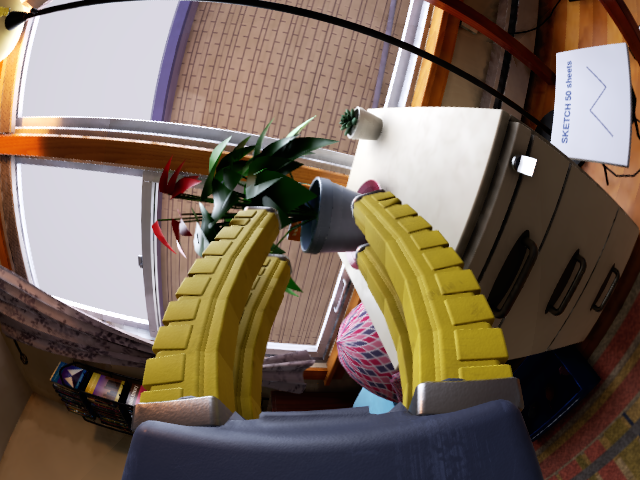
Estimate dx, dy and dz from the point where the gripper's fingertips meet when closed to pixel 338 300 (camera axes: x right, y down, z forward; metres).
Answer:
(0.076, 0.249, 0.996)

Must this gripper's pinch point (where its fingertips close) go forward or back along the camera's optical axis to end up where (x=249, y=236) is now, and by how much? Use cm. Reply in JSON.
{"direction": "back", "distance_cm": 2.9}

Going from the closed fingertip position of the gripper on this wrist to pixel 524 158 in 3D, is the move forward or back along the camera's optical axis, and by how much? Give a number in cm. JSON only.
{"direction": "forward", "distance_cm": 8.2}

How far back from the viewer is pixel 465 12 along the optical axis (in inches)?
21.43

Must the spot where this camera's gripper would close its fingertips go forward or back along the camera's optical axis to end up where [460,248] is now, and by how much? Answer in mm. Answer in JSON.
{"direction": "forward", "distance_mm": 144}

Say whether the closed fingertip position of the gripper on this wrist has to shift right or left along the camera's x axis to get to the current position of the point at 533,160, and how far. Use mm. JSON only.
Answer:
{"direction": "right", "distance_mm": 212}

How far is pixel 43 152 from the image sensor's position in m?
0.619

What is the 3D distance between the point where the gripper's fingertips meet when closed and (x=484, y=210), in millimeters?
221

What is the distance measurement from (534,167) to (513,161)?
0.083 ft

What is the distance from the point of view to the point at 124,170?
816mm

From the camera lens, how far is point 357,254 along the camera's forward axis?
15.1 cm

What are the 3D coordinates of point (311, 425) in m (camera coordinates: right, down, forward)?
(-0.002, 0.039, 0.051)

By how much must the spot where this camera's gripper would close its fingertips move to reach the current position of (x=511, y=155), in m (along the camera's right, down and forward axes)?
(0.199, -0.088, 0.090)

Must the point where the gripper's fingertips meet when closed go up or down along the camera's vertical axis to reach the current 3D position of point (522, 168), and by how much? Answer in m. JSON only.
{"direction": "up", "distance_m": 0.074}

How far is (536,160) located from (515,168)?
2.7cm

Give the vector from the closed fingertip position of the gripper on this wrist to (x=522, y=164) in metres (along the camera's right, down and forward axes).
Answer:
(0.208, -0.078, 0.084)

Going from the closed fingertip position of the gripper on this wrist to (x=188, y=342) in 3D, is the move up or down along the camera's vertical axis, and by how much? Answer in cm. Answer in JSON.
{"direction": "down", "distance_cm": 2.9}

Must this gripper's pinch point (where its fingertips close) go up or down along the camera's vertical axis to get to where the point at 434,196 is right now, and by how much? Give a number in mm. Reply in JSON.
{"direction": "up", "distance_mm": 57}

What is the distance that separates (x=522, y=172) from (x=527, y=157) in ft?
0.055

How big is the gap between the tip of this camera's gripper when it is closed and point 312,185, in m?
0.388
